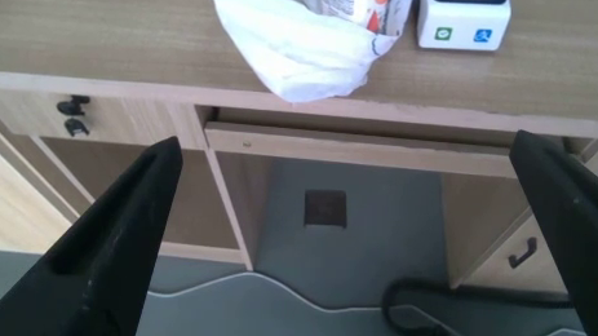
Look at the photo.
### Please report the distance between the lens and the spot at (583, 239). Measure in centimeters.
9.4

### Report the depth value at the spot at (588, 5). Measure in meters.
0.549

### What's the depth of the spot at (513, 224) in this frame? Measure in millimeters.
719

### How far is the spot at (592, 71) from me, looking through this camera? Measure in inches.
19.1

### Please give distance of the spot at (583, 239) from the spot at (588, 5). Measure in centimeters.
60.1

